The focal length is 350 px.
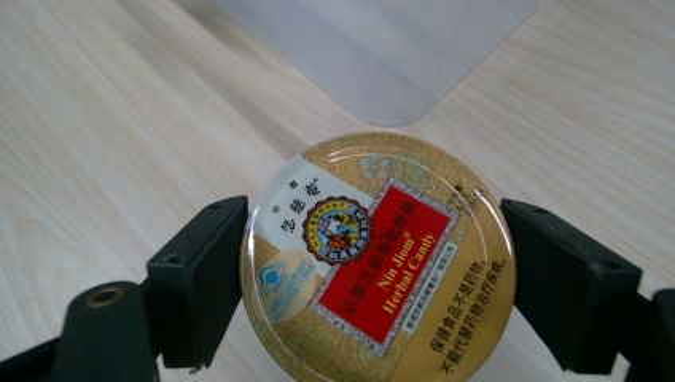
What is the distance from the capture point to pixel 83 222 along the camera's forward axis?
0.565ft

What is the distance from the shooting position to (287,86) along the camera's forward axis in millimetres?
208

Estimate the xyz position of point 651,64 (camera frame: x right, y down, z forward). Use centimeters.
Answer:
(20.1, -8.1, 22.0)

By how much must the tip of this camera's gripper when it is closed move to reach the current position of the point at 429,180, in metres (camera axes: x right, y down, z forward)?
(0.014, -0.009, -0.028)

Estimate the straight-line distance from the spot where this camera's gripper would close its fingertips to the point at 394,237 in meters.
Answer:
0.032

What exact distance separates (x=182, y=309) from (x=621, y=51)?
290 millimetres

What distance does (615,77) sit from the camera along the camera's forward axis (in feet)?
0.705

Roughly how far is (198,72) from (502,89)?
186mm

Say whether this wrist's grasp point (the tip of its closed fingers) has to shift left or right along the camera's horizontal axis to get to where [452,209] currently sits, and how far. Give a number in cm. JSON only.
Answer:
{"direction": "right", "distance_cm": 1.9}

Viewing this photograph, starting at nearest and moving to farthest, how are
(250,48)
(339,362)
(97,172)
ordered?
(339,362)
(97,172)
(250,48)

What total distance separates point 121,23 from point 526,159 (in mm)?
267

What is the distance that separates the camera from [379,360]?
75mm

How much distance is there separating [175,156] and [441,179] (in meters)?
0.154

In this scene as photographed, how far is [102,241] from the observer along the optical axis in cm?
16.8

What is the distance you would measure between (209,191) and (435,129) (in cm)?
12.8

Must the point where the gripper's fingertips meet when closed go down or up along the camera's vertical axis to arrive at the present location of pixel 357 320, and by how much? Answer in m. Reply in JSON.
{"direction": "down", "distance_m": 0.022}

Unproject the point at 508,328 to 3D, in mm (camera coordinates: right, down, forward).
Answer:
(77, 62, 155)

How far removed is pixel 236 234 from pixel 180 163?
4.71 inches

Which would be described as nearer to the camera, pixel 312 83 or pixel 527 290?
pixel 527 290

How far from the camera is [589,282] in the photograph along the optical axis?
0.211ft

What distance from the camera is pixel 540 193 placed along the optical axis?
0.597ft

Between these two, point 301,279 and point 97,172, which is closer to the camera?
point 301,279

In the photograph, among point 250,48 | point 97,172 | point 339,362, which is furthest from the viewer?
point 250,48

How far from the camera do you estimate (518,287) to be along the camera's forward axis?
86mm

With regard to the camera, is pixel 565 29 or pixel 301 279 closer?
pixel 301 279

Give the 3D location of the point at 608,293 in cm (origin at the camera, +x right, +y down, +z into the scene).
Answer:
(5.0, 1.9, 6.3)

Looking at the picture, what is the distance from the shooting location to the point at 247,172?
0.605 feet
